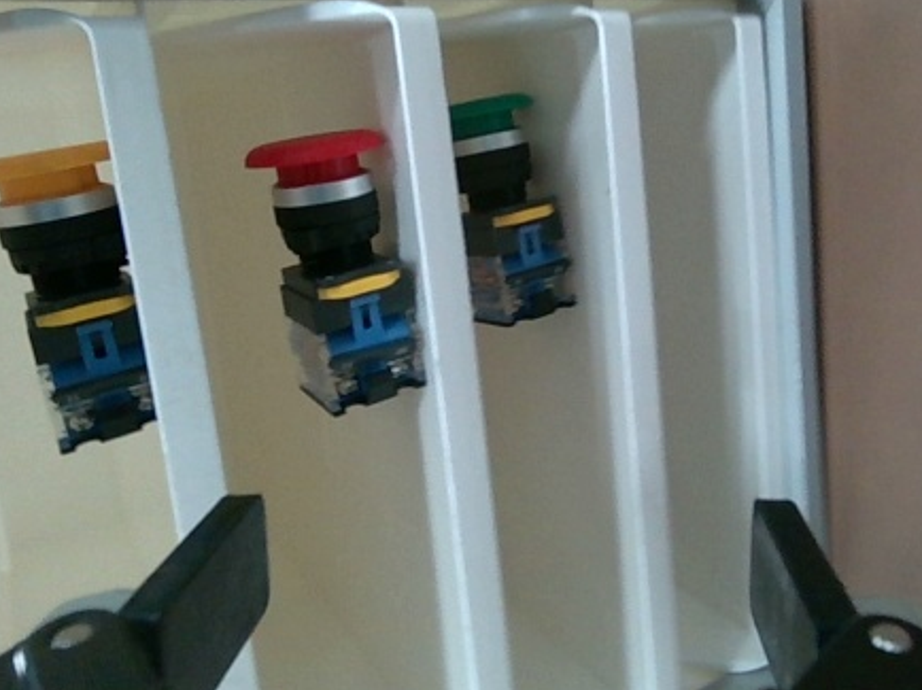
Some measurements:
The side of the image the red button @ x=338, y=264 must move toward to reach the green button @ x=506, y=211 is the right.
Horizontal move in the image needed to bring the open drawer @ x=576, y=355 to the red button @ x=338, y=264: left.
Considering only the image's vertical axis, the way the green button @ x=506, y=211 lies from the open drawer @ x=576, y=355 is up.
